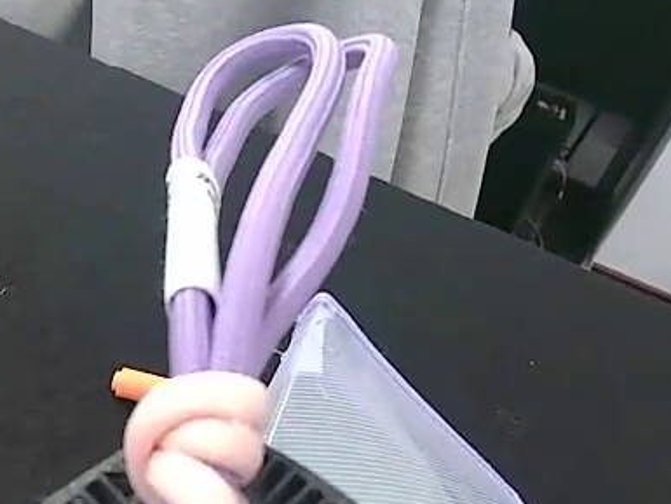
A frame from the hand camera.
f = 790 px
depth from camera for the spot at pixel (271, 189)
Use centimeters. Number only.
13.3

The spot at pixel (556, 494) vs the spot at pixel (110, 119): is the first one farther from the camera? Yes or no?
no

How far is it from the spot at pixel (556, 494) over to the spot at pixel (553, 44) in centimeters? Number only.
138.7

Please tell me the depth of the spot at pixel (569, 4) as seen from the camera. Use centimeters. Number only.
152.8

